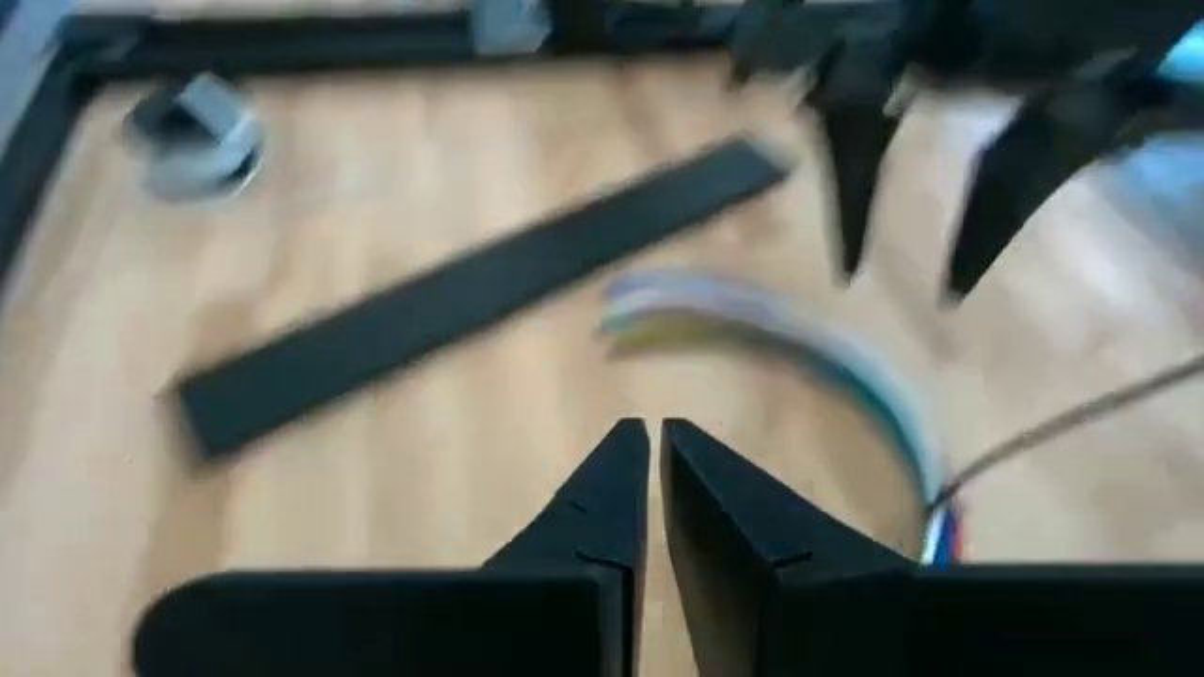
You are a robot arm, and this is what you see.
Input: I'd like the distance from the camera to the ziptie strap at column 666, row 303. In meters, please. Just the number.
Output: 0.359
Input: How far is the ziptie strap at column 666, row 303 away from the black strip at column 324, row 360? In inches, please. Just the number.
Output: 7.5
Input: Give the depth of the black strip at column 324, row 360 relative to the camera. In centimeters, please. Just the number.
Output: 31.5
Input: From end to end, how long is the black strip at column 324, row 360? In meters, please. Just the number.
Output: 0.384
